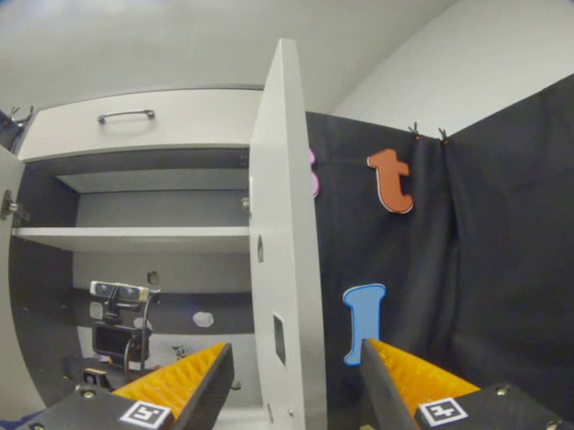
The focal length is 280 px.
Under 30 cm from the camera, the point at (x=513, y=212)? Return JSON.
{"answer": false}

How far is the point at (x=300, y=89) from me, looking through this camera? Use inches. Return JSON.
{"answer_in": 7.2}

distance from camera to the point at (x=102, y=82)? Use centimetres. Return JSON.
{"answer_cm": 142.8}

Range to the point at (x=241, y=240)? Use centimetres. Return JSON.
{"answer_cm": 45.2}

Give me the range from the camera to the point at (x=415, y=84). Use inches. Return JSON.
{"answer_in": 49.6}

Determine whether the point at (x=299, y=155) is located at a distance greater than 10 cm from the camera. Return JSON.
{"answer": true}

